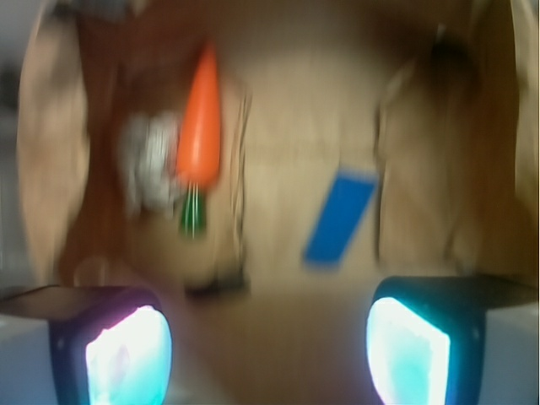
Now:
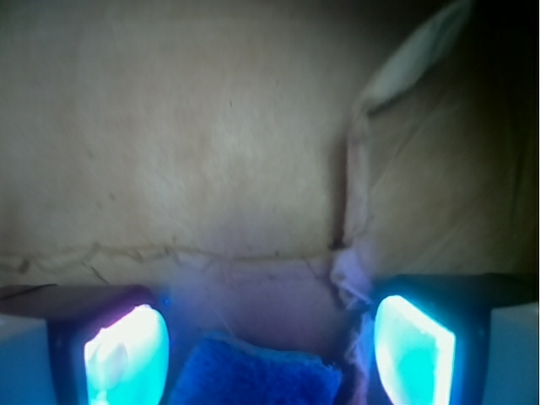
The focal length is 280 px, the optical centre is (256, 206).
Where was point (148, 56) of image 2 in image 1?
[312, 84]
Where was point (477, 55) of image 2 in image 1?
[430, 77]
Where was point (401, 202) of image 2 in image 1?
[399, 131]
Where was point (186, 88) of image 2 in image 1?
[325, 95]
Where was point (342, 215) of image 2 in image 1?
[379, 136]
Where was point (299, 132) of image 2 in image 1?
[364, 109]
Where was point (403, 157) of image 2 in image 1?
[400, 116]
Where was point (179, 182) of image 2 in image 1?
[324, 127]
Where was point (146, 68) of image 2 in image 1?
[311, 89]
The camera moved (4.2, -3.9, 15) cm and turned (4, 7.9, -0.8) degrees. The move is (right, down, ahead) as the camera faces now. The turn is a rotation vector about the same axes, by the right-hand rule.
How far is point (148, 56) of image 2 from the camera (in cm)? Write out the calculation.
Match in image 1: (312, 84)
Lens distortion: too large to triangulate
Depth ≈ 7.0 cm
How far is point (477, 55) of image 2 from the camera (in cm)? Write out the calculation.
Match in image 1: (430, 77)
Lens distortion: too large to triangulate
Depth ≈ 7.0 cm
